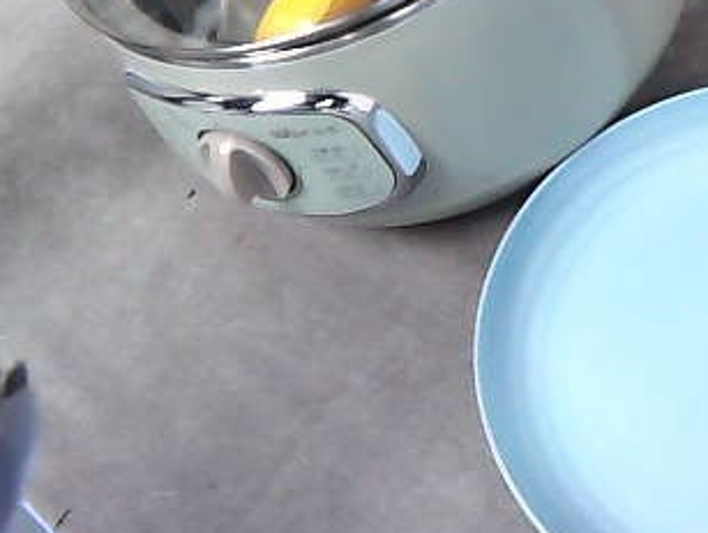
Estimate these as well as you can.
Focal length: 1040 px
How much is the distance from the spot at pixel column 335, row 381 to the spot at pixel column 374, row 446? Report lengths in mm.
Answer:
34 mm.
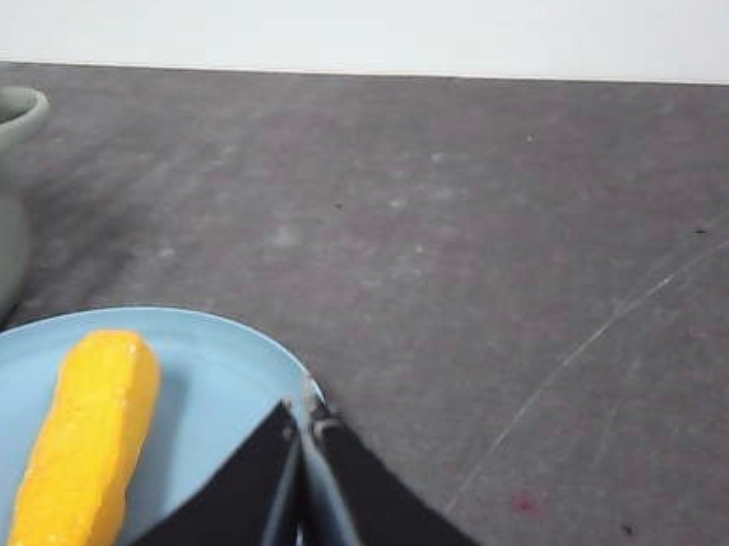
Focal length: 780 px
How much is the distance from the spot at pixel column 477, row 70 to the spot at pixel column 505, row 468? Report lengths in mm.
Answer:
508 mm.
